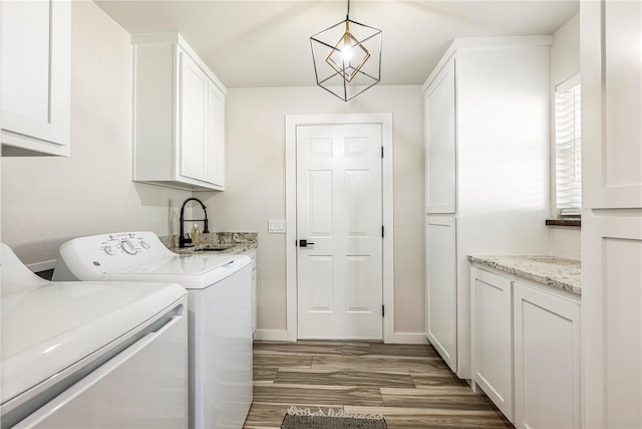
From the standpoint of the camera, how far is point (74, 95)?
1554 millimetres

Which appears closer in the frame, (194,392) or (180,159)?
(194,392)

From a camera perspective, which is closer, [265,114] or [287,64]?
[287,64]

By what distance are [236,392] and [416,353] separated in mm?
1627

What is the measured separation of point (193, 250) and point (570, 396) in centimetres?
234

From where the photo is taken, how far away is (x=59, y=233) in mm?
1474

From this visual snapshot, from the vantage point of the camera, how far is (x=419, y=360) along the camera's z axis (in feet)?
7.89

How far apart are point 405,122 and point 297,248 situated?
1543 millimetres

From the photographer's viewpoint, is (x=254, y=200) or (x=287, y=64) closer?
(x=287, y=64)

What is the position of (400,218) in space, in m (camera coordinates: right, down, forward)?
(0.74, 0.04, 2.74)

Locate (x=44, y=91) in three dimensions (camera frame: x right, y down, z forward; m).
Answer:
(-0.83, -0.37, 0.90)

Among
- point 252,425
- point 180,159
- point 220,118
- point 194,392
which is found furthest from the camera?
point 220,118

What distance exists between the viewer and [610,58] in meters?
0.88

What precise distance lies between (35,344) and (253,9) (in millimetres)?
1862

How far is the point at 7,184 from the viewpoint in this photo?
1.24 meters

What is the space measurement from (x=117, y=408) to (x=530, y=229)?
7.50 feet

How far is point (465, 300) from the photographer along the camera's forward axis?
6.63 ft

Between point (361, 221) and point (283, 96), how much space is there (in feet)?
4.53

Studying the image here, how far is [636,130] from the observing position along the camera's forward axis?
31.9 inches

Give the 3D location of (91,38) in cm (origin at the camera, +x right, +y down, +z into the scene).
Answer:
(-129, -99, 167)

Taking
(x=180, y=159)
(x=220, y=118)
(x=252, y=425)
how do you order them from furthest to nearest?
(x=220, y=118) → (x=180, y=159) → (x=252, y=425)

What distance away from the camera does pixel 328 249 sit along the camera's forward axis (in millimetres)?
2789

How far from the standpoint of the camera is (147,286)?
99cm
